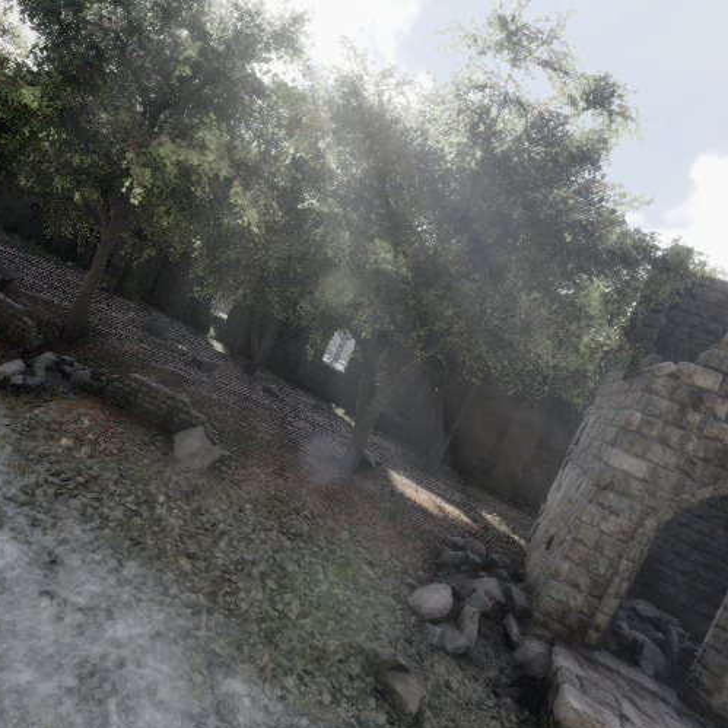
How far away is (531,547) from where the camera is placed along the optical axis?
13999 millimetres

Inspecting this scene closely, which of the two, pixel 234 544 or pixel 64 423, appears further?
pixel 64 423

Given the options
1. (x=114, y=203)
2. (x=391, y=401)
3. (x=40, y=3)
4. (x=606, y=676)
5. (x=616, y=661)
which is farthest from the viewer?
(x=391, y=401)

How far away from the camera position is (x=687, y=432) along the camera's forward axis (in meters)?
9.47

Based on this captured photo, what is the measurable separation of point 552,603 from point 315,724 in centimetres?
554

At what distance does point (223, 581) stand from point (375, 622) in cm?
298

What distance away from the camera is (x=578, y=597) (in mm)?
9703

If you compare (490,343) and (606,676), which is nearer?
(606,676)

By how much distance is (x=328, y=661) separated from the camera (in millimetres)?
7658

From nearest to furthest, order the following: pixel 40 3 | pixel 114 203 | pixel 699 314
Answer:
1. pixel 40 3
2. pixel 114 203
3. pixel 699 314

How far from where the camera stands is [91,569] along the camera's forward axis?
7.22m

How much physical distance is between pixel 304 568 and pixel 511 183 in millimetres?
9819

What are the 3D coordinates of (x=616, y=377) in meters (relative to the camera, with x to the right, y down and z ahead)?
(6.80, 0.36, 13.21)

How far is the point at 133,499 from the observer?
901cm

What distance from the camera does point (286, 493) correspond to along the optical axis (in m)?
11.2

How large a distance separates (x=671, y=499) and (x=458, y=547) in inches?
194

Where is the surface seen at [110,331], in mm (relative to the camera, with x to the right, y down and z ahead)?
(-9227, -1153, 16292)

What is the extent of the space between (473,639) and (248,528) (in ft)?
16.1

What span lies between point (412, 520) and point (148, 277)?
2472 centimetres

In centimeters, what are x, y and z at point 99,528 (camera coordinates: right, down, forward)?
(-473, 295, 803)

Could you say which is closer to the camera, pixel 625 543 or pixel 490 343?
pixel 625 543

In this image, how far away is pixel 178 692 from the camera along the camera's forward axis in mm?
6016

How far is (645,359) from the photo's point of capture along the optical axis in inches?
418
